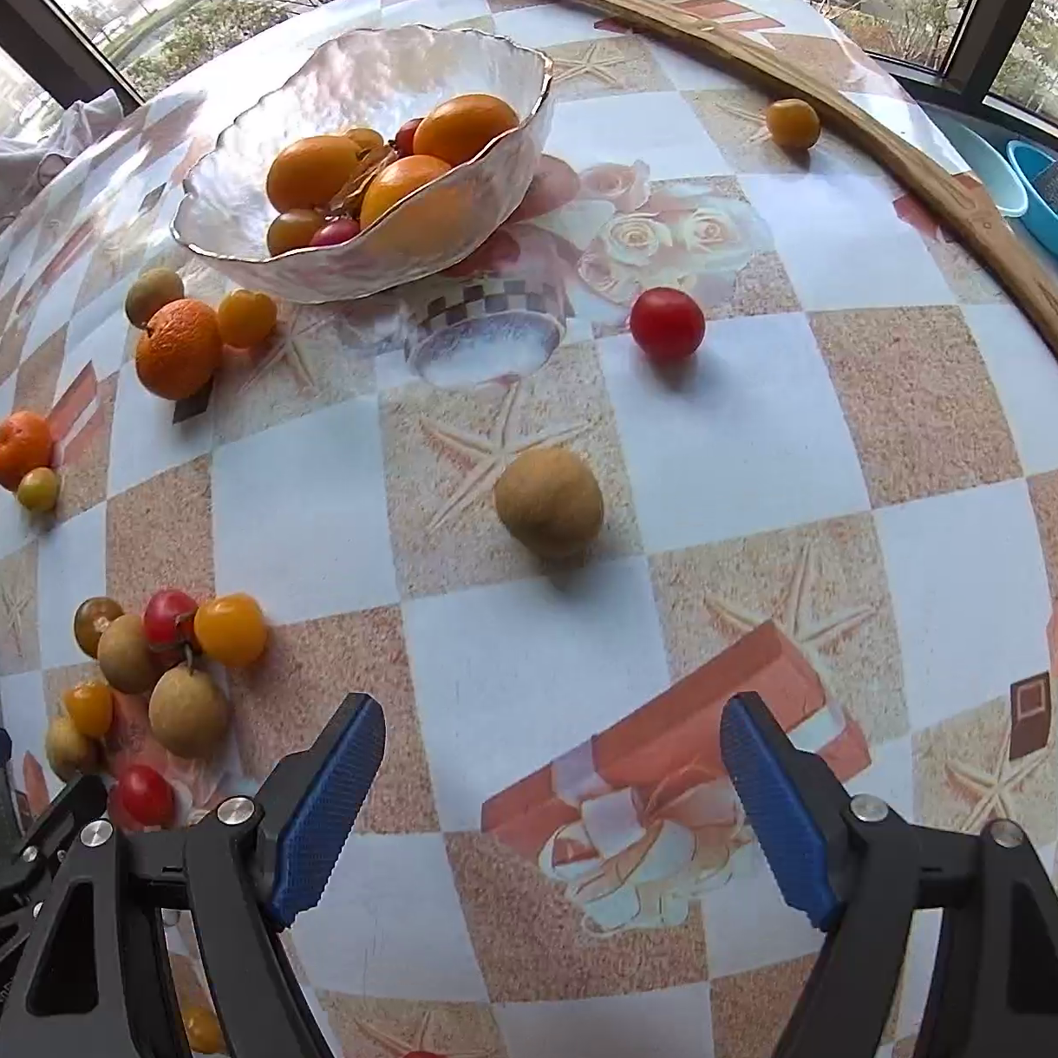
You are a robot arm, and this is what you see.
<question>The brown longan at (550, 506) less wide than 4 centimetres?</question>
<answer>yes</answer>
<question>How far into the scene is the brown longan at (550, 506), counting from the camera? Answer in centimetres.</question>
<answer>about 12 centimetres</answer>
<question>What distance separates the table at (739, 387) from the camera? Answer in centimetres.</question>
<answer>about 14 centimetres</answer>
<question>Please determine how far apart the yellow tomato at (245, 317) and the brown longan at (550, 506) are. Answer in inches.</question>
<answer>about 5 inches</answer>
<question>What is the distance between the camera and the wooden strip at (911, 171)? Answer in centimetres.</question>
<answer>about 12 centimetres</answer>
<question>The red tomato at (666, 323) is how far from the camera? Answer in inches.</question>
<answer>about 5 inches</answer>
